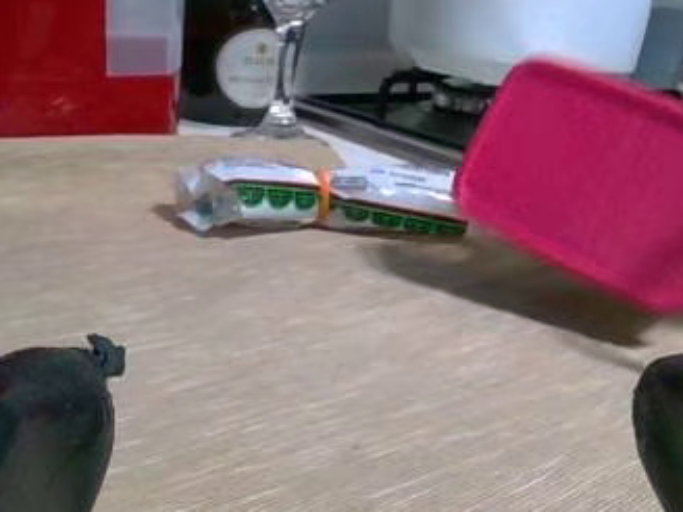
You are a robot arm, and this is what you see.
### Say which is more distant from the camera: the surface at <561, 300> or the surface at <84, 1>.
The surface at <84, 1>.

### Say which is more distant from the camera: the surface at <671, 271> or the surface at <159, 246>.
The surface at <159, 246>.

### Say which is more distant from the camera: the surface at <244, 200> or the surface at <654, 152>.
The surface at <244, 200>.

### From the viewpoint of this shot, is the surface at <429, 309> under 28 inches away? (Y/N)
Y.

